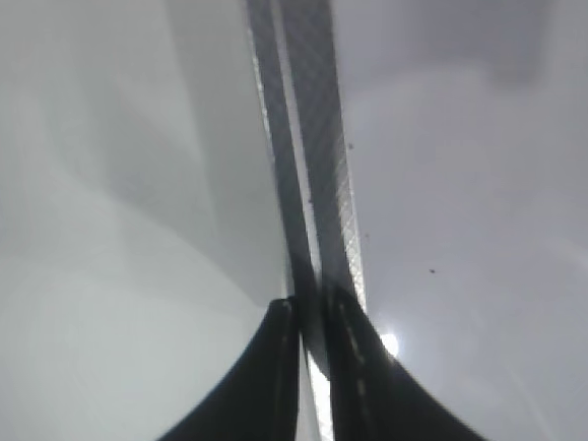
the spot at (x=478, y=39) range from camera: 132 millimeters.
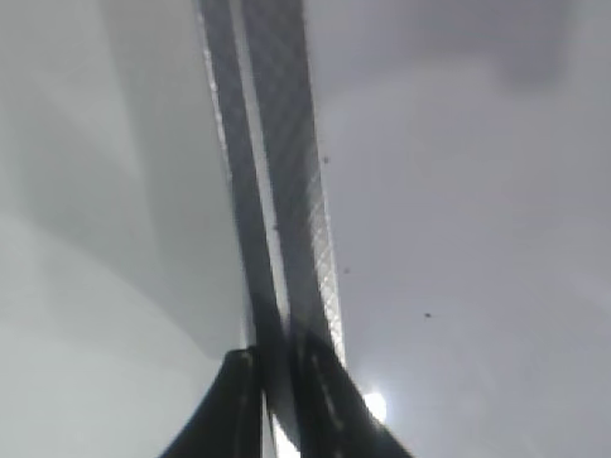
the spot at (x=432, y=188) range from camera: 152 millimeters.
